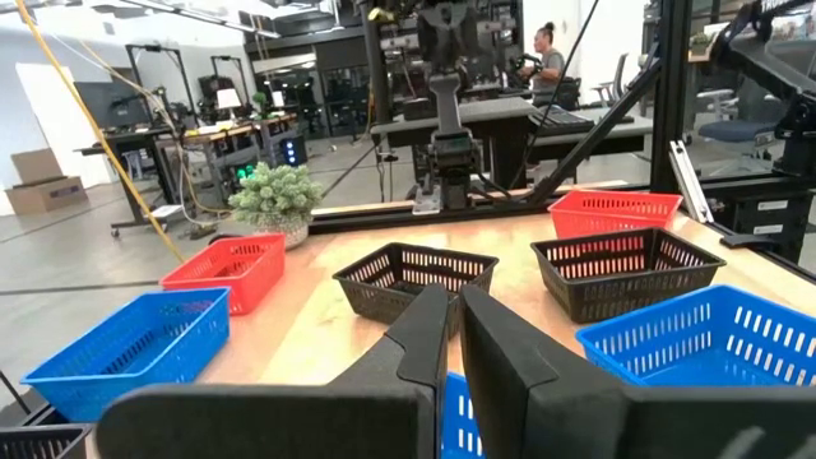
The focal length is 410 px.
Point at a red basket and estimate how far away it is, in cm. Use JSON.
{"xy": [239, 256], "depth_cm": 64.0}
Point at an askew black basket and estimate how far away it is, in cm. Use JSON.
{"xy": [398, 262], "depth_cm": 54.0}
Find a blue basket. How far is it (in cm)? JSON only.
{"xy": [160, 323], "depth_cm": 47.6}
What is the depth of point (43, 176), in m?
4.601
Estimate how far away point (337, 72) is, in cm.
437.2
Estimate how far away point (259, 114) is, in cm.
418.2
